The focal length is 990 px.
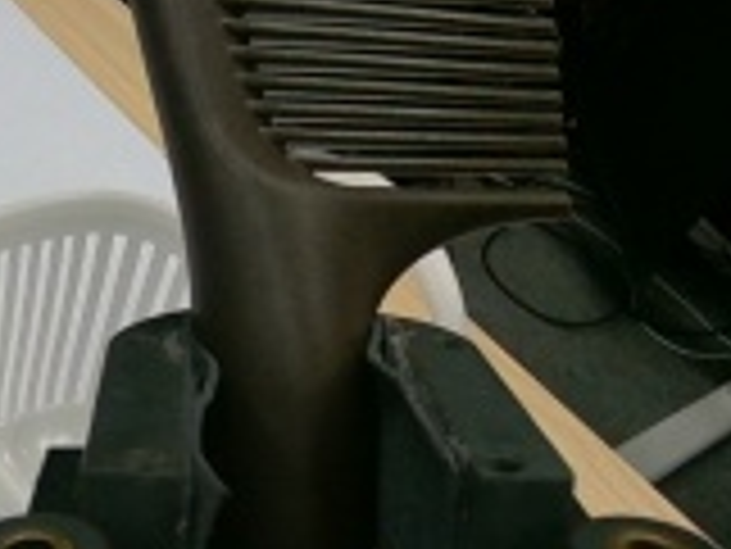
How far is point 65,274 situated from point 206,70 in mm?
186

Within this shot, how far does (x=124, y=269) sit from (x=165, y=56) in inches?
7.48

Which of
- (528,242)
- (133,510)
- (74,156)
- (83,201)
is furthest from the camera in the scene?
(528,242)

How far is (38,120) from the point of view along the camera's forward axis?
0.45 metres

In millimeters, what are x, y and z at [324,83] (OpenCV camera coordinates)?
(-4, -19, 102)

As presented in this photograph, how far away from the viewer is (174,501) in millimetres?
71

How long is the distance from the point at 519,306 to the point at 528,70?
162.8 cm

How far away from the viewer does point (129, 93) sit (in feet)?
1.69

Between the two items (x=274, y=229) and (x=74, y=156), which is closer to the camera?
(x=274, y=229)

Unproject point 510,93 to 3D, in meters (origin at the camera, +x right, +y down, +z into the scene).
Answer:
(0.015, -0.020, 0.113)

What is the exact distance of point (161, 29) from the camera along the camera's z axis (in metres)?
0.10

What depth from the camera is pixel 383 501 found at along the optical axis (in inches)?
3.72

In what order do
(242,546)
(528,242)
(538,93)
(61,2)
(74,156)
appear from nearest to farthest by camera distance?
1. (242,546)
2. (538,93)
3. (74,156)
4. (61,2)
5. (528,242)

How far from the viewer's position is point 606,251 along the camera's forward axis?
6.381 ft

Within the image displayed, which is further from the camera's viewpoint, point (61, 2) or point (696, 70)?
point (696, 70)

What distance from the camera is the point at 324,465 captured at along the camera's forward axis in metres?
0.10

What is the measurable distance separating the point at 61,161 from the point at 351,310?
366mm

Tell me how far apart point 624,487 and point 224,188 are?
37.7 centimetres

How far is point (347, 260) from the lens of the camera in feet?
0.32

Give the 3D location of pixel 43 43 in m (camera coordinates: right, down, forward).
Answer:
(-0.168, -0.121, 0.503)

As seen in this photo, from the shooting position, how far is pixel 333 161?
0.332 feet

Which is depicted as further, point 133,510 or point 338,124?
point 338,124

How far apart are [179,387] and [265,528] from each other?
1.8 cm
